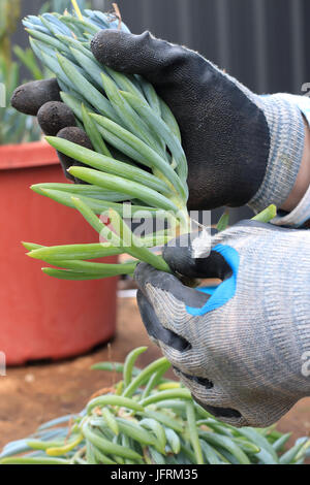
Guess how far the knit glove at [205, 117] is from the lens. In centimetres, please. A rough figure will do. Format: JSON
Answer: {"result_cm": 62}
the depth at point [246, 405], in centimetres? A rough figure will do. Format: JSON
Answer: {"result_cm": 53}
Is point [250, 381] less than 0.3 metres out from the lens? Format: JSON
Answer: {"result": false}
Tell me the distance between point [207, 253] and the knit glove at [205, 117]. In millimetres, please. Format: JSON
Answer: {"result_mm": 131}
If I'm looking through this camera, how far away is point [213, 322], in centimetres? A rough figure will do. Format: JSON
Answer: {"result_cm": 51}
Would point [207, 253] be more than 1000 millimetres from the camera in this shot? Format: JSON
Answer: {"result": false}
